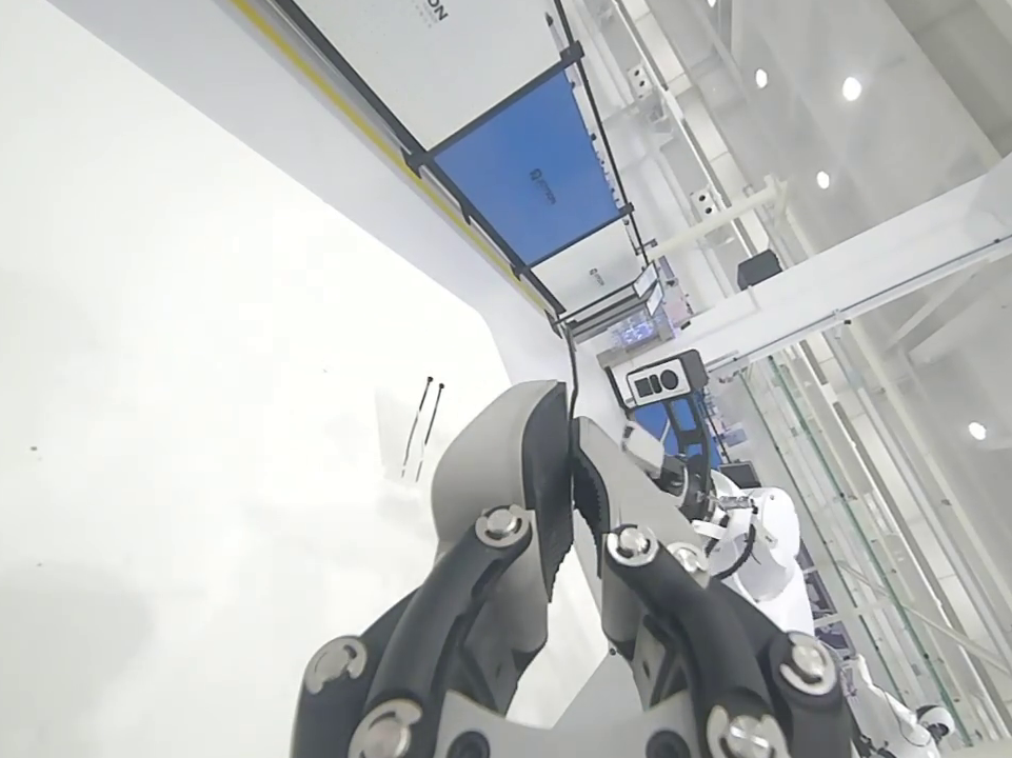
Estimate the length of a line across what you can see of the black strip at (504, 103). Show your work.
True size ≈ 89.1 cm
Edges: (432, 158), (580, 47)
Size in the image = √((580 - 432)² + (158 - 47)²) = 185 px
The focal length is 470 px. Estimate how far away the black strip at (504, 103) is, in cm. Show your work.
Depth = focal length × true size / size in the image = 470 × 89.1 / 185 = 226.4 cm
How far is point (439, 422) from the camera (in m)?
0.533
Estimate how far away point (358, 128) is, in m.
2.068
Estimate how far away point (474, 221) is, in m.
2.910
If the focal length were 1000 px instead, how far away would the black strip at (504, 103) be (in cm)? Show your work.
Depth = focal length × true size / size in the image = 1000 × 89.1 / 185 = 481.6 cm
